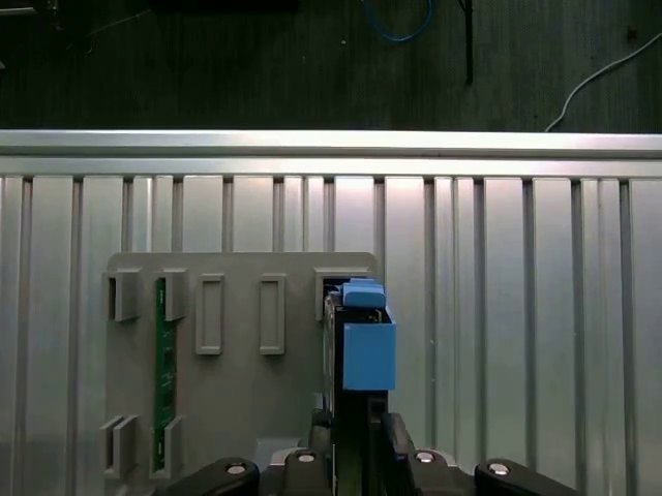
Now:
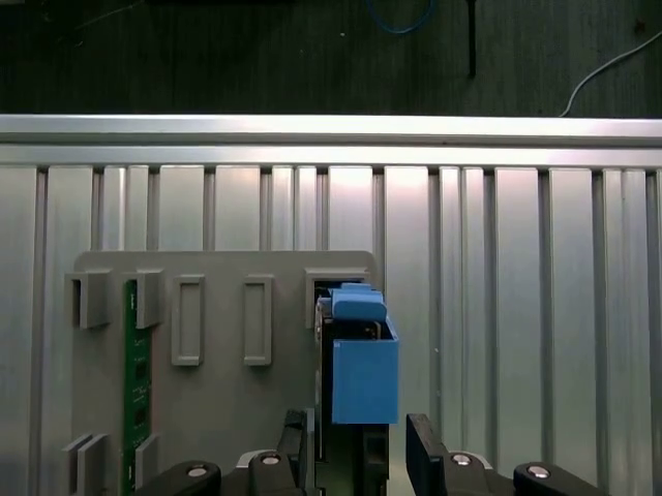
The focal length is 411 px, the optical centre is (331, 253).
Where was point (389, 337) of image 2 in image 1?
[388, 322]
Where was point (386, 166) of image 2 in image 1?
[386, 176]
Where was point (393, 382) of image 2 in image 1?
[392, 357]
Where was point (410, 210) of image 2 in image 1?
[407, 216]
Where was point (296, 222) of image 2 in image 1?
[305, 227]
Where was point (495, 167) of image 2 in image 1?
[484, 177]
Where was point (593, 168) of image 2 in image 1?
[572, 178]
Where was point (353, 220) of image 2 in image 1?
[356, 225]
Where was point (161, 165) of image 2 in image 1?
[185, 175]
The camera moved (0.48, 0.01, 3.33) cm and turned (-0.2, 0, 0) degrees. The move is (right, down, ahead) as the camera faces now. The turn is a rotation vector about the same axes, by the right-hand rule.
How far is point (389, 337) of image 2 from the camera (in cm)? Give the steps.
Same point in image 1: (388, 322)
Lens distortion: small
Without the rotation = (388, 322) rotated by (0.2, 0, 0) degrees = (388, 321)
Disparity in y = 321 - 337 = -16 px
Pixels from centre = 321 - 253 = 68 px
Depth = (focal length · move down - pixels from centre · move ahead) / disparity = (411 · 0.01 - 68 · 3.33) / (-16) = (4.11 - 226.44) / (-16) = -222.33 / (-16) = 13.9 cm
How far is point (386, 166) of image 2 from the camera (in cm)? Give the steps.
Same point in image 1: (386, 176)
Lens distortion: small
Without the rotation = (386, 176) rotated by (0.2, 0, 0) degrees = (386, 175)
Disparity in y = 175 - 166 = 9 px, too small to triangulate
Estimated depth ≈ 29.1 cm
